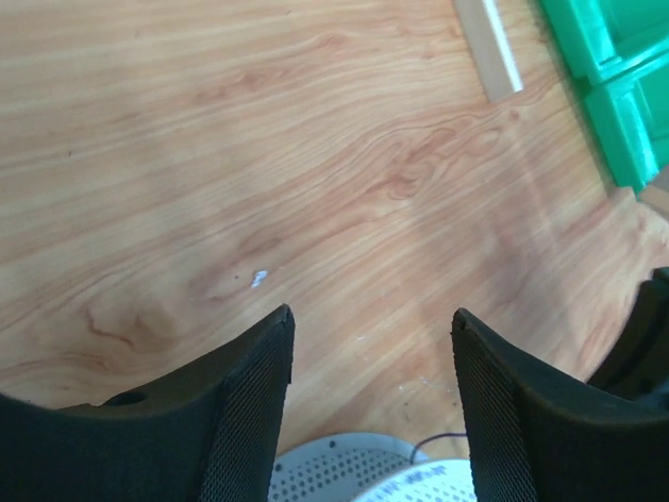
Query: Tell me if the grey-white perforated spool at column 331, row 468 is further right than the fingers. (yes/no)
Result: No.
Query: What's the z-distance of the grey-white perforated spool at column 331, row 468 from the camera?
Result: ~22.9 cm.
